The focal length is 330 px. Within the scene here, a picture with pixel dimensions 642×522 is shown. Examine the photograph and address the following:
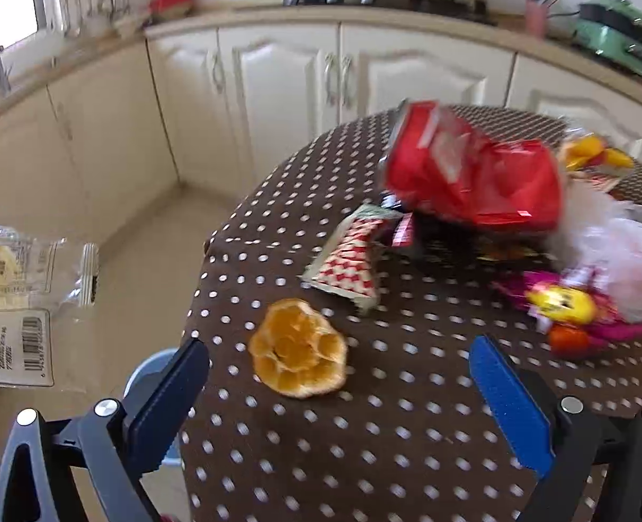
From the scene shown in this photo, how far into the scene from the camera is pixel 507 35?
0.45 metres

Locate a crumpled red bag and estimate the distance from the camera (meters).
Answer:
[475, 174], 0.143 meters

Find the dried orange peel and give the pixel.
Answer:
(298, 357)

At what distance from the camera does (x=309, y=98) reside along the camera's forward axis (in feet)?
2.64

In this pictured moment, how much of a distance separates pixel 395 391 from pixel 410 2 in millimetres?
1045

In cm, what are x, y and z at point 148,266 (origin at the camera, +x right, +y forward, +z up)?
(-66.3, 113.4, -2.6)

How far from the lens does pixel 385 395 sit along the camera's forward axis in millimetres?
118

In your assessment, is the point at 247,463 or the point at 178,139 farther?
the point at 178,139

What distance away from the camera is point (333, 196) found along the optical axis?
0.21 m

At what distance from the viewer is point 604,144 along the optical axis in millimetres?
186

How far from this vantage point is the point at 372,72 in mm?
672

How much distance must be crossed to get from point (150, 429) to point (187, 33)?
1.15 m

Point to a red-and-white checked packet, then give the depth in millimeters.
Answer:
(351, 259), 152 millimeters

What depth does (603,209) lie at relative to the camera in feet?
0.43

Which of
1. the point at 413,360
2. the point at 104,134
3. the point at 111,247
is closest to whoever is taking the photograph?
the point at 413,360

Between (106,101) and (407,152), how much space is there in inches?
47.69

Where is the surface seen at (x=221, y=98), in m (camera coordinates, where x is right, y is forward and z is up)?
(-0.333, 0.942, 0.527)

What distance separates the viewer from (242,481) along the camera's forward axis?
97 millimetres

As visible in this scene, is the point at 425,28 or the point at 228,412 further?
the point at 425,28

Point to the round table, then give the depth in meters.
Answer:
[391, 476], 0.096 meters

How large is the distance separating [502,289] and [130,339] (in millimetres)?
1078
